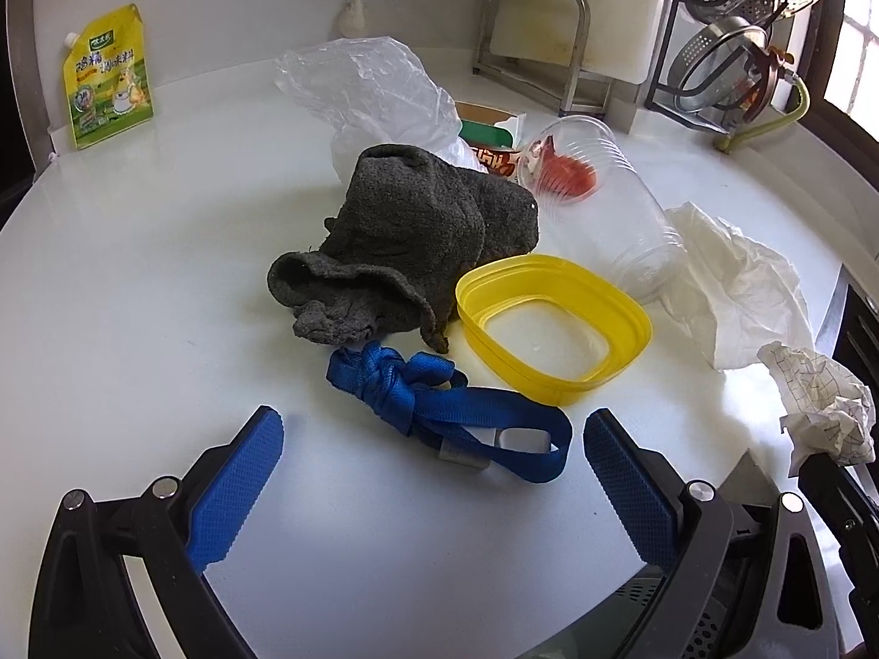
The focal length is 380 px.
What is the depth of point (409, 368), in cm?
11.8
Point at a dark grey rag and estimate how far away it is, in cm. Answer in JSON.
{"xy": [398, 245], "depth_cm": 15.7}
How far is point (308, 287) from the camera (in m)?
0.14
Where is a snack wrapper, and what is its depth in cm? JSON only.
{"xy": [496, 153], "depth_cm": 22.6}
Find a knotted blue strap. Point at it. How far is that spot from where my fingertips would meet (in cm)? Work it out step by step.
Where the fingertips would meet: pixel (433, 403), depth ≈ 13.1 cm
Knotted blue strap: pixel (434, 404), depth ≈ 11.5 cm
Ahead = object depth - fingertip depth = 11.5 - 13.1 = -1.6 cm
Right of the fingertips ≈ 0.0 cm
Down from the fingertips ≈ -0.4 cm
Straight-line distance = √(ahead² + right² + down²) = √((-1.6)² + 0.0² + (-0.4)²) = 1.6 cm
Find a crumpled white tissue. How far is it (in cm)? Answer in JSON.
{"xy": [734, 282], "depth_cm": 13.0}
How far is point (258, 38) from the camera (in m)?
0.36
